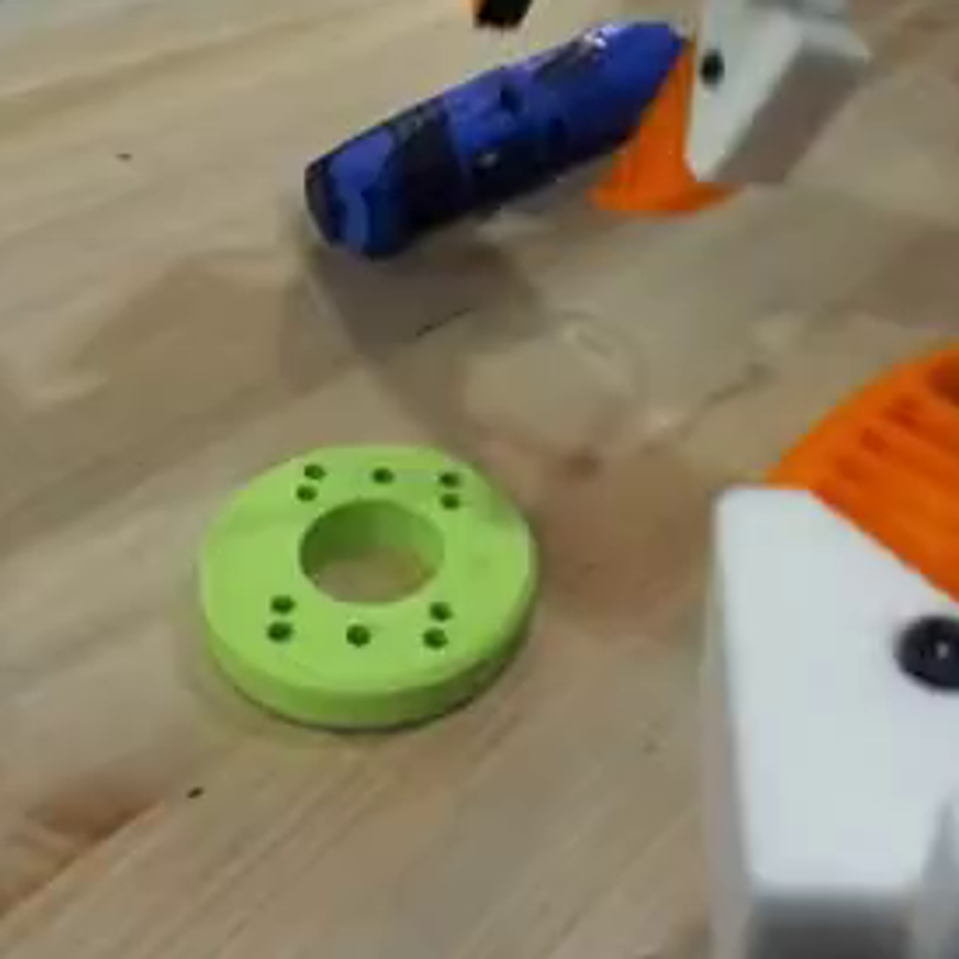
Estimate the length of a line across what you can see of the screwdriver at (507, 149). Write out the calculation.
Actual size ≈ 5.0 cm
Endpoints: (476, 79), (528, 194)
Apparent size = √((528 − 476)² + (194 − 79)²) = 126 px
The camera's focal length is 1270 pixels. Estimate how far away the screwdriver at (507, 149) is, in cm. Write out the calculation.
Distance = focal length × actual size ÷ apparent size = 1270 × 5.0 ÷ 126 = 50.4 cm
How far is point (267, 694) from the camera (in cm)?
31.4
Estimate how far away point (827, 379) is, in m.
0.46
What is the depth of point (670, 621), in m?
0.36
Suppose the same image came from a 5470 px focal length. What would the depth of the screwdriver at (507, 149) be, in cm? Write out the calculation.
Distance = focal length × actual size ÷ apparent size = 5470 × 5.0 ÷ 126 = 217.1 cm
